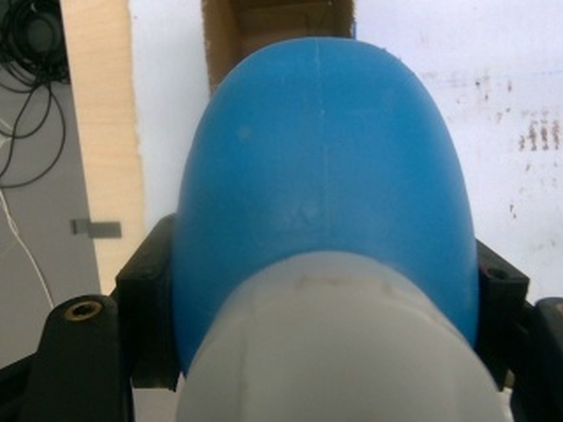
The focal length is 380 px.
- So how far away from us is point column 426, row 25 in this picture, in cm? Round it.
- 39 cm
- So how far away from us is point column 58, row 50 in this picture, in cm? Round it.
- 104 cm
- So how far away from us is point column 4, row 97 in this picture, in cm? Round it.
- 112 cm
- So how far away from us is point column 106, row 275 in this picture, in cm? Round it.
- 50 cm
